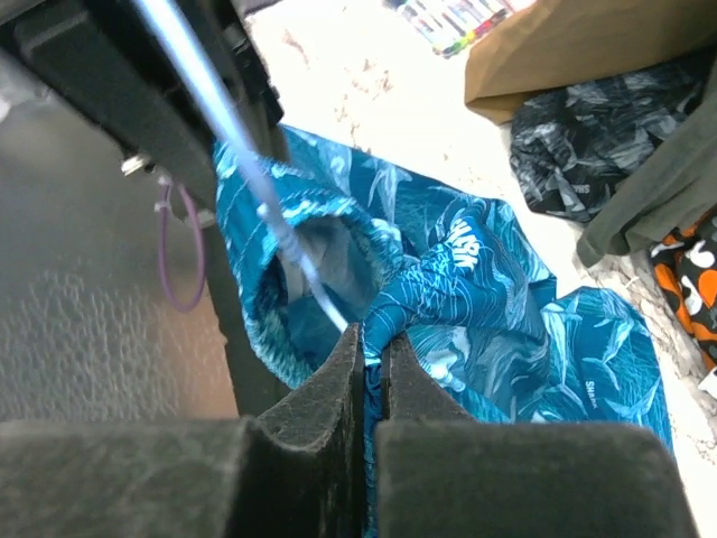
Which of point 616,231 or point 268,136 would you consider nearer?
point 268,136

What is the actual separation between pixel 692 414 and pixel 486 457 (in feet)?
1.669

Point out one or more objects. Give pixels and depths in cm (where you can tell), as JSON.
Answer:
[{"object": "hanger", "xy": [214, 112]}, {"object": "shorts", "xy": [481, 303], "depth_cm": 16.8}]

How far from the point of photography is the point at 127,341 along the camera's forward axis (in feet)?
1.881

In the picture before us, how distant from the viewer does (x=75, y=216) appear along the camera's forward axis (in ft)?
2.111

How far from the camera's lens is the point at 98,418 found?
552 millimetres

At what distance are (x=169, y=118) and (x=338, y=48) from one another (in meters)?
0.523

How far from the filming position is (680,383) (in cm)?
43.1

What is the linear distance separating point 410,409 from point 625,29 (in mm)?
430

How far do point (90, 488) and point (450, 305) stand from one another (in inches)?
5.07

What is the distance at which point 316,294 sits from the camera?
15.6 cm

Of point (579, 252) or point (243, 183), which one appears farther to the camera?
point (579, 252)

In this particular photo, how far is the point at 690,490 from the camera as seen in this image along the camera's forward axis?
1.332 feet

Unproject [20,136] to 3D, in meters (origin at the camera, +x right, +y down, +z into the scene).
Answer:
(-0.465, -0.184, 0.706)

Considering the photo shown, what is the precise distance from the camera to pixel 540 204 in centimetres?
50.5

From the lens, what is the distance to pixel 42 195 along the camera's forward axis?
0.666m

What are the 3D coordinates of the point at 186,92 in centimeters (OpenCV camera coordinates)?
(-6.0, -6.2, 17.5)
